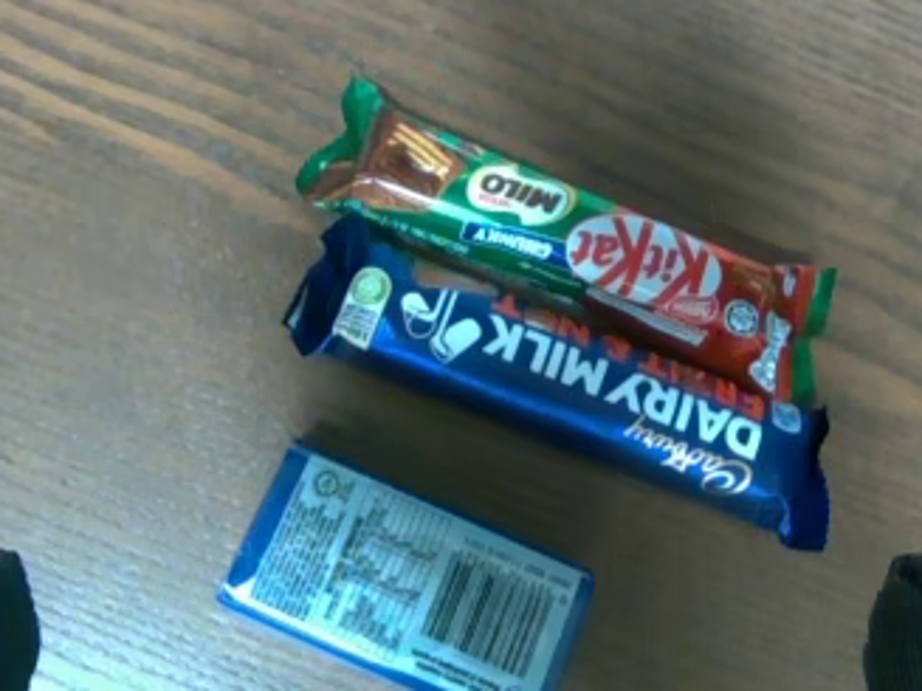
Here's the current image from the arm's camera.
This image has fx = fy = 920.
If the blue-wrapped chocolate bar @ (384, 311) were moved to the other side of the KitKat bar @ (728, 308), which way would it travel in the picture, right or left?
Right

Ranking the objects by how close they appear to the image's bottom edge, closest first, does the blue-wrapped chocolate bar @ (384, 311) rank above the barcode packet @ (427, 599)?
No

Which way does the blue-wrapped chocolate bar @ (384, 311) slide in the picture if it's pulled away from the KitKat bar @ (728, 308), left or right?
Left

